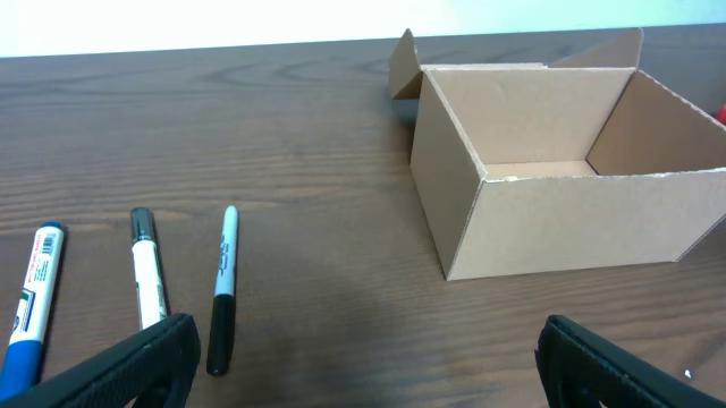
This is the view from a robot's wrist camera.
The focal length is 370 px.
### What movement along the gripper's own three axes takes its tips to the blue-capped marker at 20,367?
7.5 in to the left / 3.8 in down / 2.8 in forward

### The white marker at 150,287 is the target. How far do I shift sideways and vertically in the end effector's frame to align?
5.5 in to the left / 3.2 in down

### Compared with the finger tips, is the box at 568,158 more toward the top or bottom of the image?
top

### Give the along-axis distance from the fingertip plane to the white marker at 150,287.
4.7 in

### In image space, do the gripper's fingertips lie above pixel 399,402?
yes

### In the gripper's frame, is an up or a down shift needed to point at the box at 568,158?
down

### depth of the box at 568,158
15.1 in

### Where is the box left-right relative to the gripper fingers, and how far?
8.4 in to the right

